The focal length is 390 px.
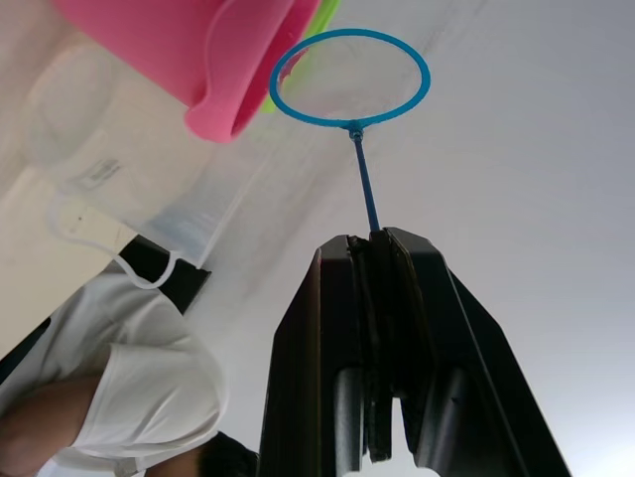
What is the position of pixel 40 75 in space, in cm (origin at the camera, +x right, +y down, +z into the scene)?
(-14.3, -8.3, 19.8)

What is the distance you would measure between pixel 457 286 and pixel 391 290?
0.040 ft

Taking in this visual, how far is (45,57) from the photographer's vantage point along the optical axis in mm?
193

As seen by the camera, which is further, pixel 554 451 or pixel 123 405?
pixel 123 405

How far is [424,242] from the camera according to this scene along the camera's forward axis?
77mm

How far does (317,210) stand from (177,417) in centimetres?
53.4

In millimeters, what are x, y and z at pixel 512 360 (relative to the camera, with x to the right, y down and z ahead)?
(31, 20, 61)

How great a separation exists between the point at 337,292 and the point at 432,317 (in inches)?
0.63

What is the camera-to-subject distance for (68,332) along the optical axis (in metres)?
0.711

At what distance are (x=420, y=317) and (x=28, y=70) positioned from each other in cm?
22.6

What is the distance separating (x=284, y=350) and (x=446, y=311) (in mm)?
27

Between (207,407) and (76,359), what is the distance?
0.264m

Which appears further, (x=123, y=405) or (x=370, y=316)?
(x=123, y=405)

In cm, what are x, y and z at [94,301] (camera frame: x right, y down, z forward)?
(-42.4, 12.6, 73.4)

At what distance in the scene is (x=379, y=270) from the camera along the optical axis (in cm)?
7.9

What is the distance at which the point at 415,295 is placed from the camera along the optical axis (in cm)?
6.5

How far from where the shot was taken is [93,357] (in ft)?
2.367

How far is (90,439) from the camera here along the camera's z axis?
67.6cm

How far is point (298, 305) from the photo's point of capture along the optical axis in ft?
0.225

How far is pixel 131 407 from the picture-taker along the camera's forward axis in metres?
0.699
